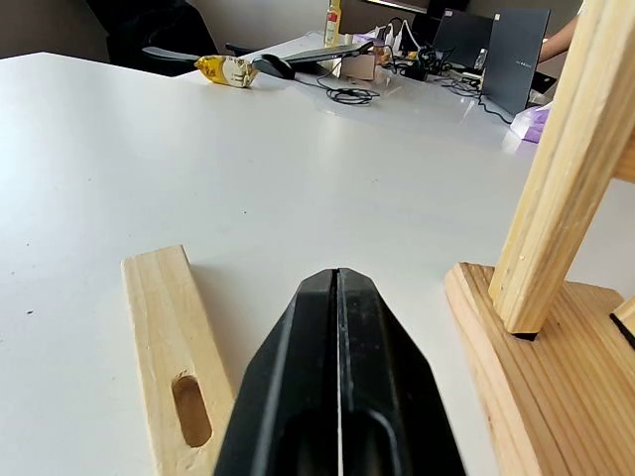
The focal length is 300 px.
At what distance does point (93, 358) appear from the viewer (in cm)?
14.7

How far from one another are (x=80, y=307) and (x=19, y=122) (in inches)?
11.61

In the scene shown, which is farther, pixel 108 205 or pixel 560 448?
pixel 108 205

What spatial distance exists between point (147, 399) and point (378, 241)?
19.8 cm

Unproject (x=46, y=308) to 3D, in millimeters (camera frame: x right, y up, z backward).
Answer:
(-152, -27, -162)

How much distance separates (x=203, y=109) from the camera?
0.438m

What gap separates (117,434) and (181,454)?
37 millimetres

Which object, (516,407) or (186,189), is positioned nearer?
(516,407)

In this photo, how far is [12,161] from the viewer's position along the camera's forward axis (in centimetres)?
25.8

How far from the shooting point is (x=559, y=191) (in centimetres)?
13.7

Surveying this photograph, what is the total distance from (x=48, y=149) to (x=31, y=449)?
28.5cm

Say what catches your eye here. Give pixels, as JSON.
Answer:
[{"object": "laptop", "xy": [516, 54]}]

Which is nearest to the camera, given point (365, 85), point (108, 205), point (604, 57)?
point (604, 57)

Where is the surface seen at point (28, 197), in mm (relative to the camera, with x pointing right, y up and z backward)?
(-227, 46, -226)

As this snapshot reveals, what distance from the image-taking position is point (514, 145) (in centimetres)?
60.4

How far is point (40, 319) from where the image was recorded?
156mm

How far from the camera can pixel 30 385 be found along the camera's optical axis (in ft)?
0.435

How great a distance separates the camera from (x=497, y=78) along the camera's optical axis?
893mm
